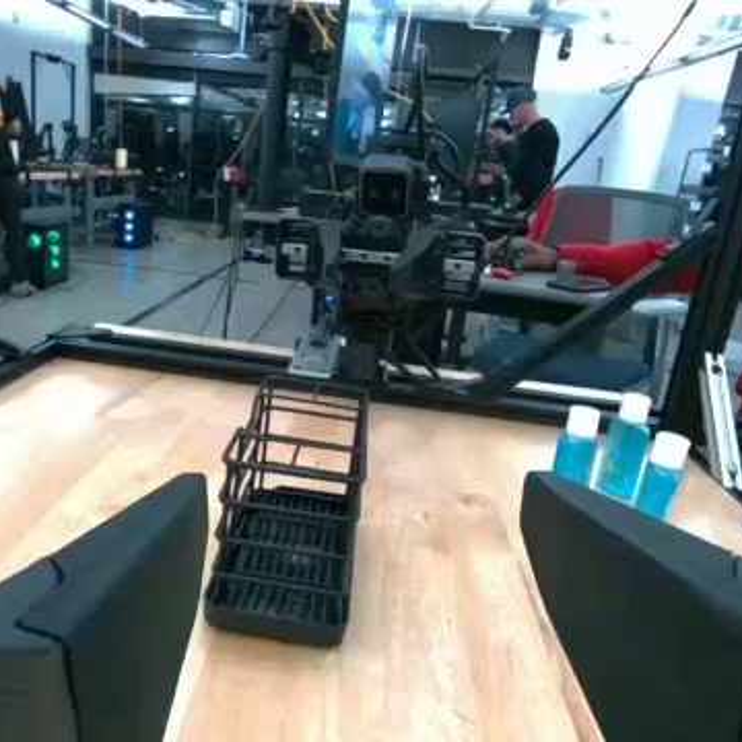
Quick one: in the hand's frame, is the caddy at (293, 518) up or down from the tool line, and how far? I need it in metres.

It's 0.186 metres down in the gripper's frame.

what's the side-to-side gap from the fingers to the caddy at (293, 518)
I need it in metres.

Just about 0.014 metres to the left.

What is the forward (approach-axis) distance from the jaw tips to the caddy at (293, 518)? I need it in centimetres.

29.2 centimetres more.

